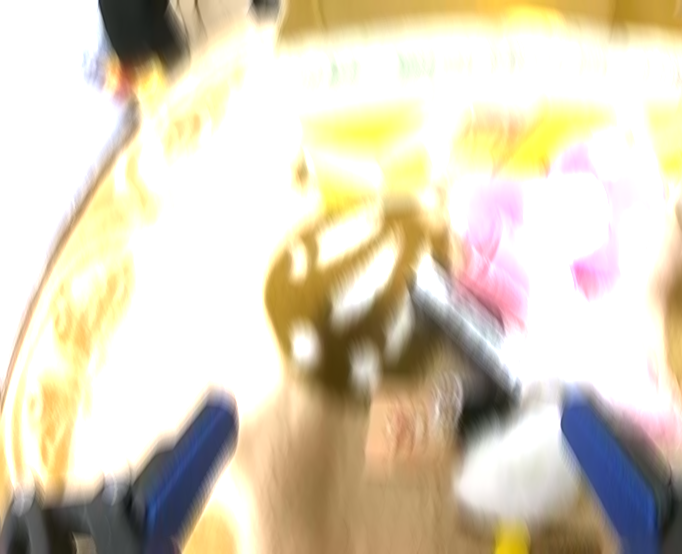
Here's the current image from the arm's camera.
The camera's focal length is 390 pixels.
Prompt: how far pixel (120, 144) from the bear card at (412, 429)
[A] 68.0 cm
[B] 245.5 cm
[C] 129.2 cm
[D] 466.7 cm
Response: [C] 129.2 cm

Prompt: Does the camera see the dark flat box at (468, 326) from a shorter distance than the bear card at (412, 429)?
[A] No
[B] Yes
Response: [B] Yes

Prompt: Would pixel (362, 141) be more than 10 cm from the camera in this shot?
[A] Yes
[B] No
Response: [A] Yes

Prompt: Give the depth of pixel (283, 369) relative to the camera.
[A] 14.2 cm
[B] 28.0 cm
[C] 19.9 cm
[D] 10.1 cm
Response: [C] 19.9 cm

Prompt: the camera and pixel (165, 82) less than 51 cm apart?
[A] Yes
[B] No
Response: [B] No

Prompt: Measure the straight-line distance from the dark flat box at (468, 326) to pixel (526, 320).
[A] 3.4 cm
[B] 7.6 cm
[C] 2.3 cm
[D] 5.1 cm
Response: [C] 2.3 cm

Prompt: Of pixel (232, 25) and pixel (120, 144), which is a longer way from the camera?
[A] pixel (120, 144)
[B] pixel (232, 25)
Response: [A] pixel (120, 144)

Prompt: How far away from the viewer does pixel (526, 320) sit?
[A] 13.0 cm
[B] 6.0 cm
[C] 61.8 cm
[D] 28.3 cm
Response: [A] 13.0 cm

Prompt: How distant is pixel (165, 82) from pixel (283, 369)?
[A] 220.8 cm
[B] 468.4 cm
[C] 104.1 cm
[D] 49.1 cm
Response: [C] 104.1 cm

